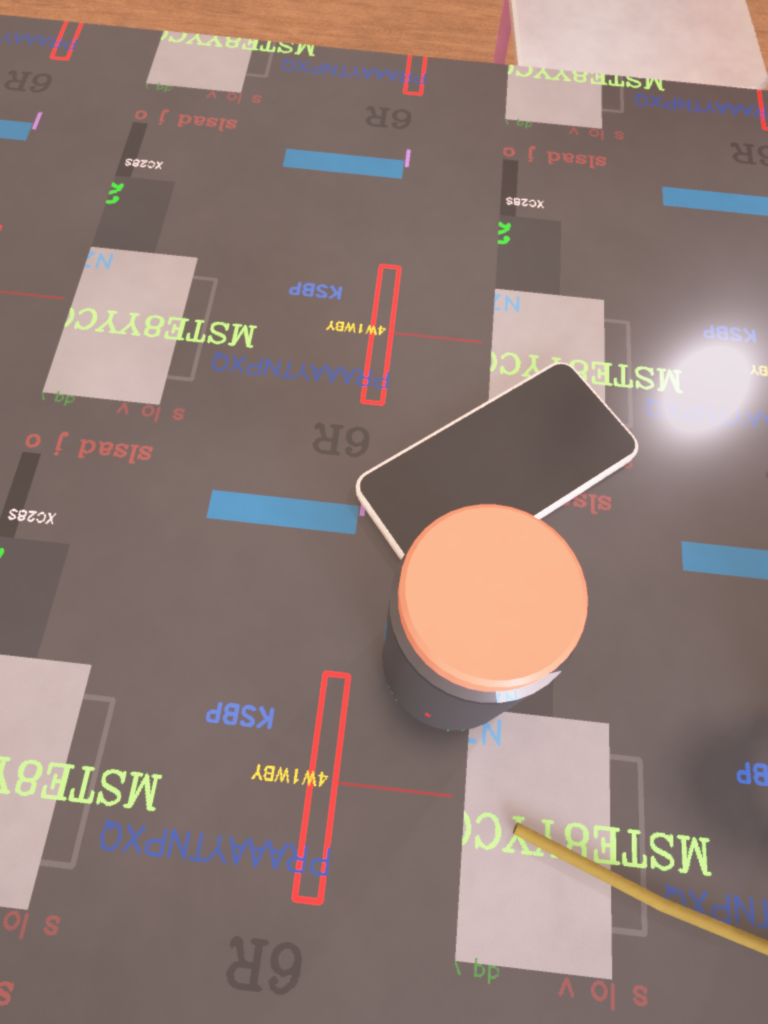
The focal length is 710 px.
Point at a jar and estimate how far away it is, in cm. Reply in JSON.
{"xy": [481, 615], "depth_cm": 25.0}
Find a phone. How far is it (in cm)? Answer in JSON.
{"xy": [501, 457], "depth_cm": 41.7}
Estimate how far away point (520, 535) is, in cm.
26.2
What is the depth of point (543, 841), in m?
0.343
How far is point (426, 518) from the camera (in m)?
0.402
